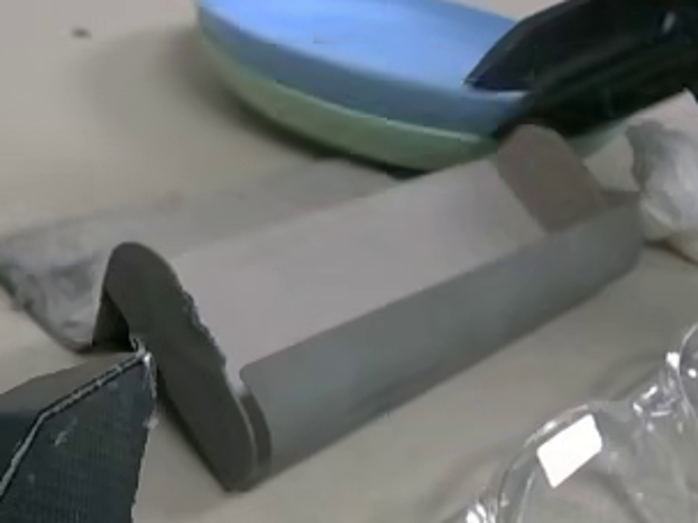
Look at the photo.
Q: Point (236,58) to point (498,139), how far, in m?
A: 0.091 m
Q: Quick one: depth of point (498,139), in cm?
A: 29.4 cm
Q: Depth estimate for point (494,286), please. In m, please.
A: 0.234 m
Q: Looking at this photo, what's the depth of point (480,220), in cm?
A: 25.1 cm
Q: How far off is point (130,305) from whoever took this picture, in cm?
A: 18.8 cm
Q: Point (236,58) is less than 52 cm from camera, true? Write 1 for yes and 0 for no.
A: 1
